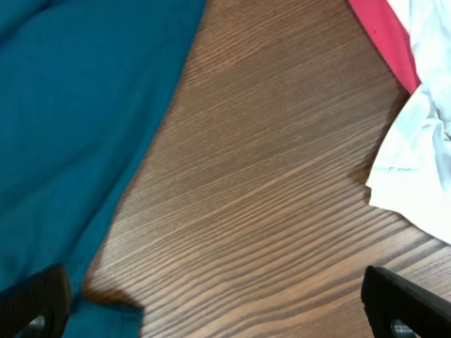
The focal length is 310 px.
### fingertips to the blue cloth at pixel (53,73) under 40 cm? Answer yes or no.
Yes.

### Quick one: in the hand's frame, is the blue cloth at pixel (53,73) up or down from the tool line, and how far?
3.1 cm up.

